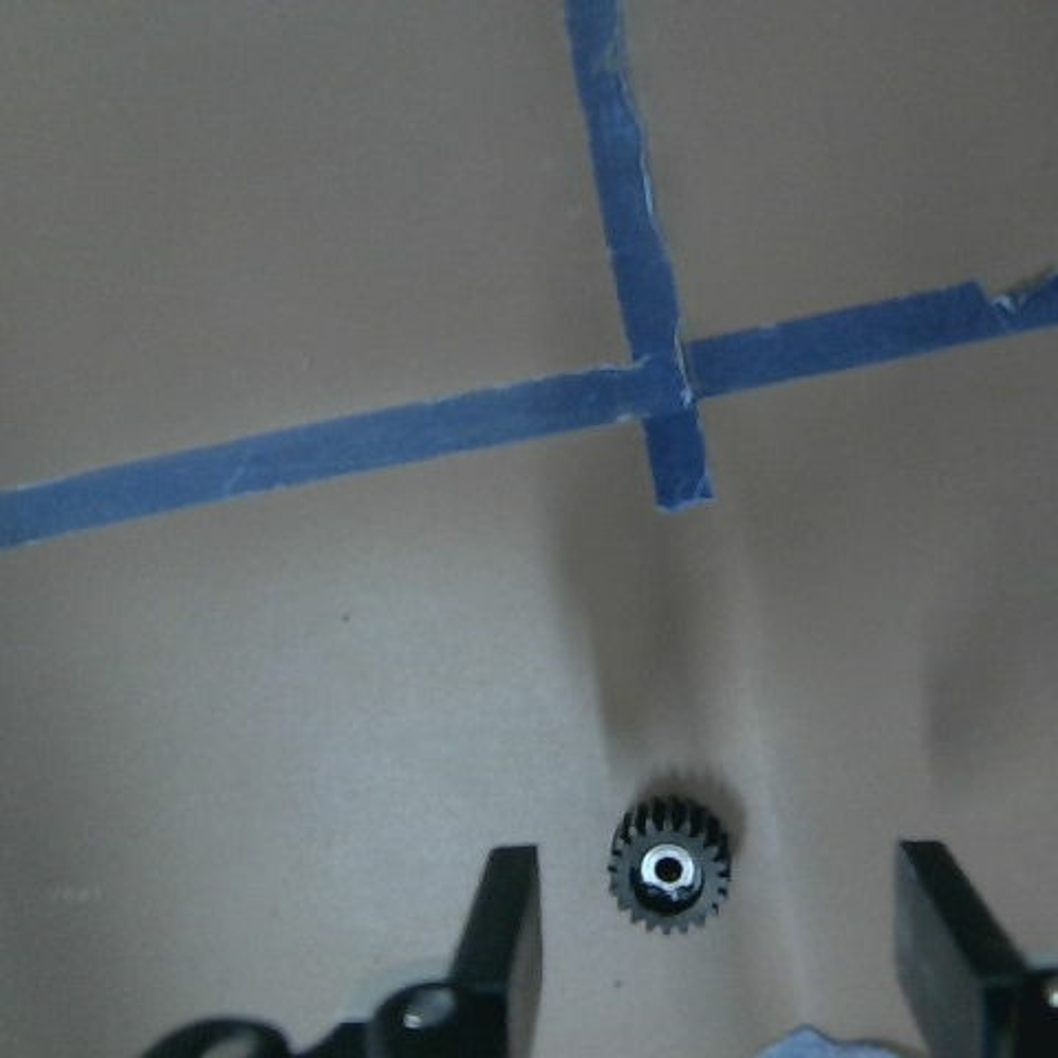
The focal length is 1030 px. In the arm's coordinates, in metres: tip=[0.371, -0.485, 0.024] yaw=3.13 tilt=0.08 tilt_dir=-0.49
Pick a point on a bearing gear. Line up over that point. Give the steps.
Bearing gear: at (666, 871)
Spot straight below the gripper: (715, 847)
Error right in the image ≈ -0.008 m
Error up in the image ≈ -0.005 m
Image right, in the arm's axes = (cos(yaw), sin(yaw)) = (cos(3.13), sin(3.13)) = (-1.000, 0.012)
Image up, in the arm's axes = (-sin(yaw), cos(yaw)) = (-0.012, -1.000)
Move = error right · image right + error up · image up = -0.008 · (-1.000, 0.012) + (-0.005) · (-0.012, -1.000) = (0.008, 0.005) m
Target = tip + move = (0.371, -0.485) + (0.008, 0.005) = (0.379, -0.480) m
Distance to move = √(0.008² + 0.005²) = 0.009 m
Lined up before the move (within 0.02 m)? 0.009 < 0.02, so yes
